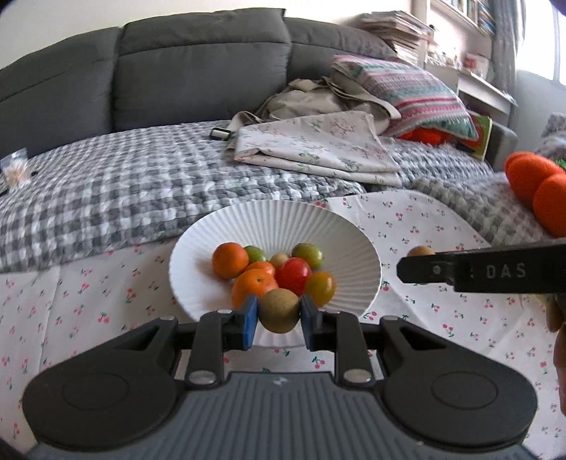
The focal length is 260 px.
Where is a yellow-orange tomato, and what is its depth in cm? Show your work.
Position in the image: (320, 288)
Endpoints: (309, 276), (332, 298)
Apparent span = √((332 − 309)² + (298 − 276)²) = 32 px
Physical span ≈ 3.0 cm
Distance = focal length × physical span / apparent span = 260 × 3.0 / 32 = 24.4 cm
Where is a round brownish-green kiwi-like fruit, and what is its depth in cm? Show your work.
Position in the image: (279, 310)
Endpoints: (279, 288), (279, 333)
Apparent span = 333 − 288 = 45 px
Physical span ≈ 2.6 cm
Distance = focal length × physical span / apparent span = 260 × 2.6 / 45 = 15.0 cm
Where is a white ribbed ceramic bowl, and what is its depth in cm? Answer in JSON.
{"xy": [353, 254], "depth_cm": 28.5}
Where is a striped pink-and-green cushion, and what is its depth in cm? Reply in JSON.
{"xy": [406, 91], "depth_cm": 55.3}
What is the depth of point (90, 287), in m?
0.259
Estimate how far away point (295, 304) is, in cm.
14.0
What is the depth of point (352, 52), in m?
0.824
